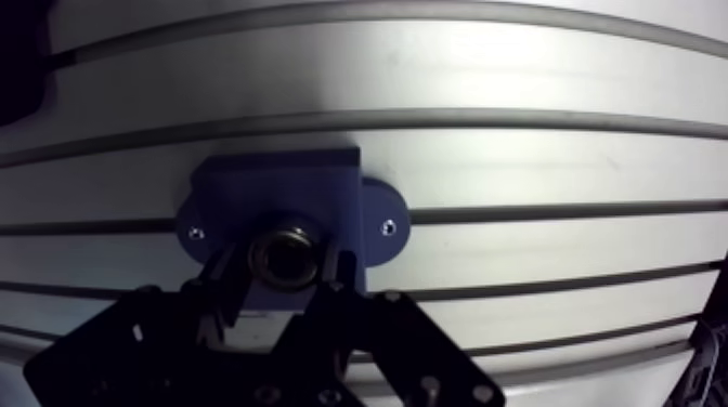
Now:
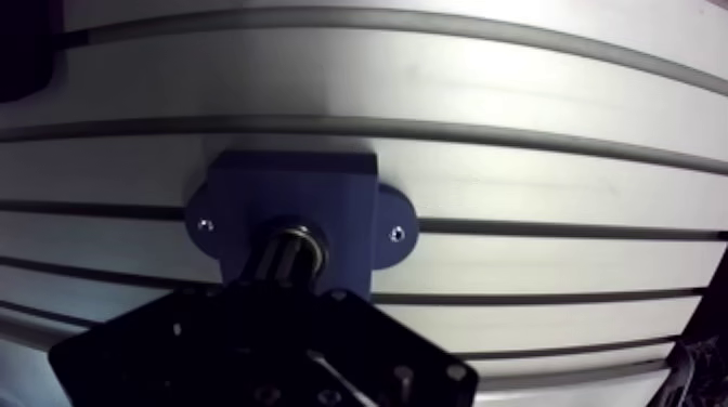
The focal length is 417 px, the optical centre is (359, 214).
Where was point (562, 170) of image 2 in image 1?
[559, 148]
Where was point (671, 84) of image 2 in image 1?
[662, 50]
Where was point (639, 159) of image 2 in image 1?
[638, 131]
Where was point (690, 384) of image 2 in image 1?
[716, 365]
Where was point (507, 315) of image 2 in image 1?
[518, 305]
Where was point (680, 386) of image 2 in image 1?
[706, 367]
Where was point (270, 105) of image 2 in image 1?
[255, 107]
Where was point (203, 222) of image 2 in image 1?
[194, 231]
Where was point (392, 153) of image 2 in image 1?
[382, 144]
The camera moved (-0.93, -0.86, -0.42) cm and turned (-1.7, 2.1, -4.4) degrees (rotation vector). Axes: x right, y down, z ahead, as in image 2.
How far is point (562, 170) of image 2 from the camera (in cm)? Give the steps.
Match in image 1: (559, 148)
Lens distortion: too large to triangulate
Depth ~ 19.5 cm
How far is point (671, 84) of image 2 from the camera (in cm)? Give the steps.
Match in image 1: (662, 50)
Lens distortion: too large to triangulate
Depth ~ 16.8 cm
